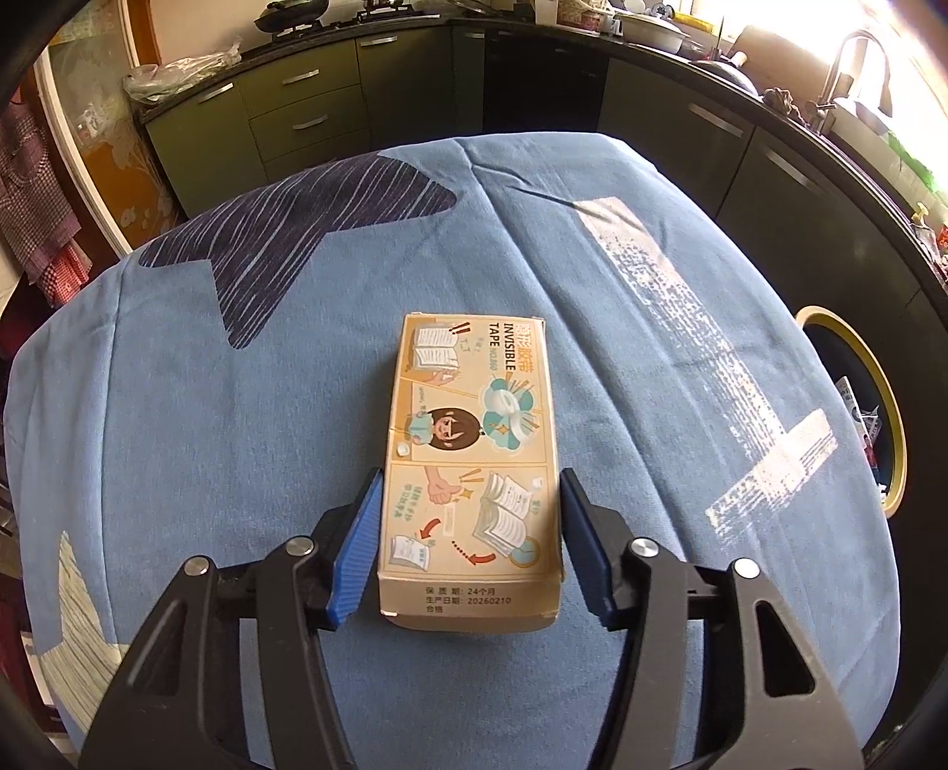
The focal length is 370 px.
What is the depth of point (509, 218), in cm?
18.6
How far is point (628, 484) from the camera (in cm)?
12.3
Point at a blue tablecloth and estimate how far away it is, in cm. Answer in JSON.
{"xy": [237, 415], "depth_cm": 13.4}
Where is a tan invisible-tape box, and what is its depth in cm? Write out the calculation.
Pixel: (471, 468)
Opposite edges: (384, 470), (558, 478)
Apparent size = √((558 - 384)² + (478 - 470)²) = 174 px
True size ≈ 5.5 cm
Distance from the camera = focal length × true size / apparent size = 370 × 5.5 / 174 = 11.7 cm
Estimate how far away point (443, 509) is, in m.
0.106
